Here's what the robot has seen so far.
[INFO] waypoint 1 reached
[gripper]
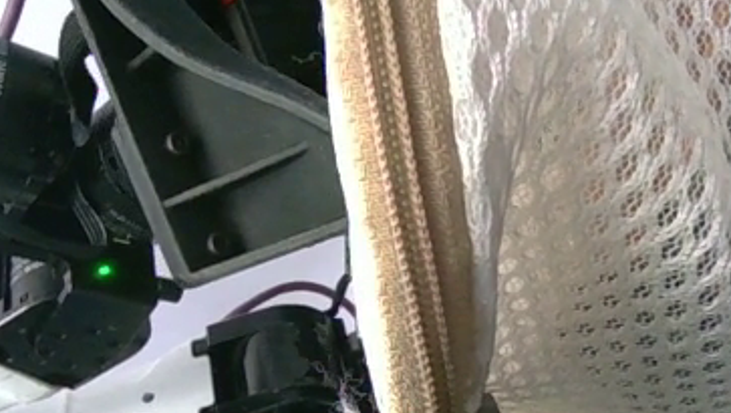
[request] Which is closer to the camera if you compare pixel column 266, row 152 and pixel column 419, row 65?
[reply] Pixel column 419, row 65.
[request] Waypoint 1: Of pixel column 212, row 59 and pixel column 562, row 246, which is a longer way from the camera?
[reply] Pixel column 212, row 59.
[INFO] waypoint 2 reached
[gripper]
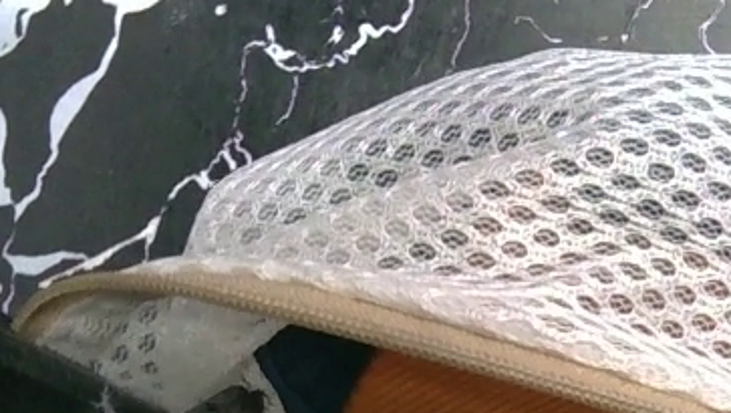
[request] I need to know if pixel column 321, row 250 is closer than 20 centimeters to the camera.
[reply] Yes.
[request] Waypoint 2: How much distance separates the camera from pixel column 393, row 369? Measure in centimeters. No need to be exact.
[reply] 16 centimeters.
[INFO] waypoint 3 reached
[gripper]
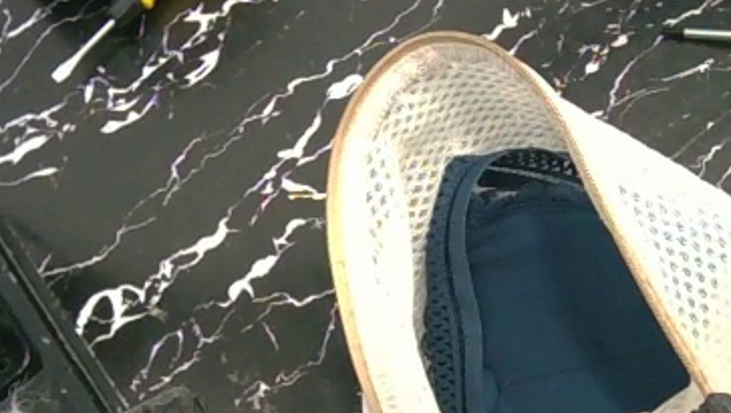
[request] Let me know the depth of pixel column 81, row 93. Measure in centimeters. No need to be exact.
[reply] 54 centimeters.
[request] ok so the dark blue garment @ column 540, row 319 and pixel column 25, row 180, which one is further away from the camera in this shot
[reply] Pixel column 25, row 180.
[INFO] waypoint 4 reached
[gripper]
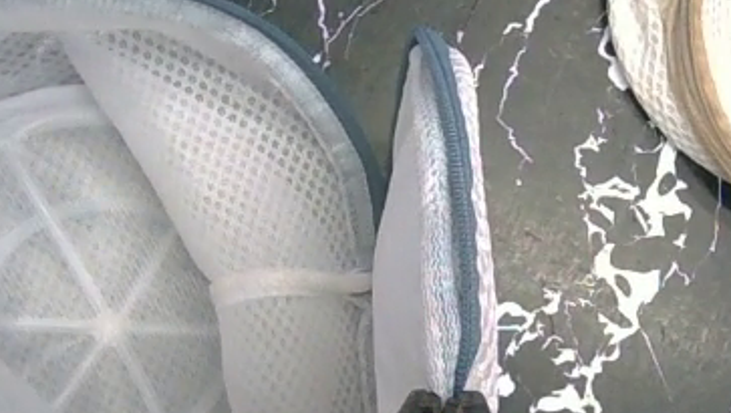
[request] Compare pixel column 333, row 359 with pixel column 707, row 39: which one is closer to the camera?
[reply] Pixel column 333, row 359.
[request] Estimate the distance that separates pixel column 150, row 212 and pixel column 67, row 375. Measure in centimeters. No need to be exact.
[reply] 6 centimeters.
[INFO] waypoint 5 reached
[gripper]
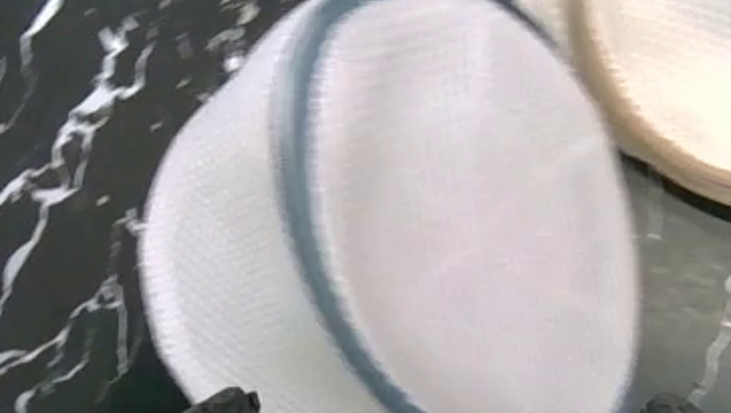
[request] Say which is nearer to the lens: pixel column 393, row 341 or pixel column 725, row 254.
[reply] Pixel column 393, row 341.
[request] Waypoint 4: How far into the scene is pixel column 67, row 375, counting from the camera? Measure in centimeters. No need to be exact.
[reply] 29 centimeters.
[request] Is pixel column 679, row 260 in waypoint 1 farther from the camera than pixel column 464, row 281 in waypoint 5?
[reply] No.
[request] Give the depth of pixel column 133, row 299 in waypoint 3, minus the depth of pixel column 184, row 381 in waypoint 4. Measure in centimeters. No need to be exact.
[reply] 16 centimeters.
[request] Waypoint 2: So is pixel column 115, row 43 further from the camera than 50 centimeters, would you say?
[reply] No.
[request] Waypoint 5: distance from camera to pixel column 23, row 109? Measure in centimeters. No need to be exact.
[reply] 42 centimeters.
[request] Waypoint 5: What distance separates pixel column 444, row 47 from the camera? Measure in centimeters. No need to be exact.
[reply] 27 centimeters.
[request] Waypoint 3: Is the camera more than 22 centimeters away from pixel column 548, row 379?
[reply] Yes.
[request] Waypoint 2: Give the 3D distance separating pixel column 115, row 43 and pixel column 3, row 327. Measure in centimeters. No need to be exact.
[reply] 14 centimeters.
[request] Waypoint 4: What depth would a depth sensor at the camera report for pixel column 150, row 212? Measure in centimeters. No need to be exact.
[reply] 29 centimeters.
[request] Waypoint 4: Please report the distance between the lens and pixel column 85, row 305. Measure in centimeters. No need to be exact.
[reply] 29 centimeters.
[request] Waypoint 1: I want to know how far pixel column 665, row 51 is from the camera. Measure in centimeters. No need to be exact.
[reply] 11 centimeters.
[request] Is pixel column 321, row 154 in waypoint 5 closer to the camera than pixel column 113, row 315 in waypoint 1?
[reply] Yes.
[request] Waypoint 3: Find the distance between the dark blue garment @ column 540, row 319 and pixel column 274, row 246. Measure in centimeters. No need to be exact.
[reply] 16 centimeters.
